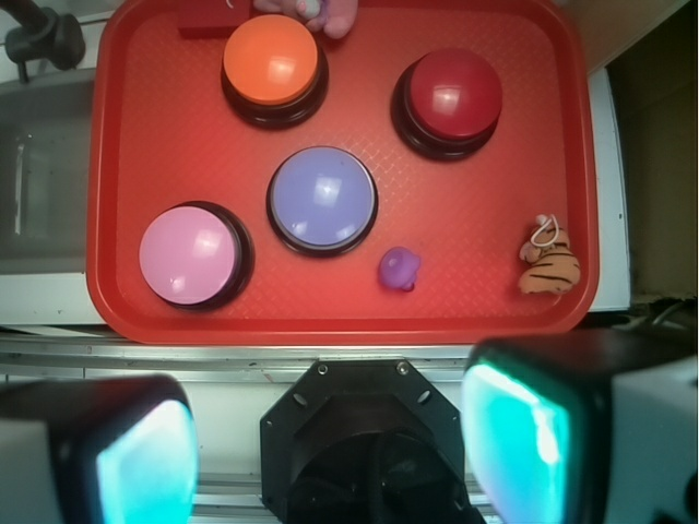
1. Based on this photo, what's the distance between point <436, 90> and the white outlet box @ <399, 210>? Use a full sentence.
I can't find the white outlet box in this picture.
